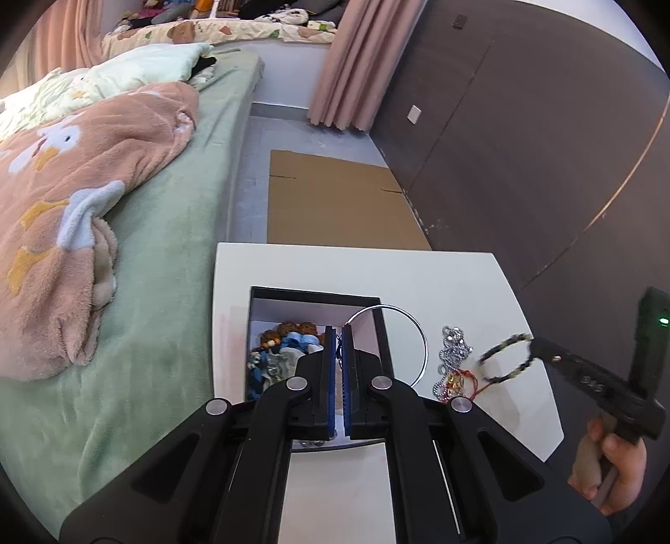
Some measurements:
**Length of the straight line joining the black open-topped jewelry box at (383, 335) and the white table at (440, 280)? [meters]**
0.177 m

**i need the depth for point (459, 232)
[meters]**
0.932 m

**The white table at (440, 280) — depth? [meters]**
0.335 m

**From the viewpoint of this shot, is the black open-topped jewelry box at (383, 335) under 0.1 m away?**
Nope

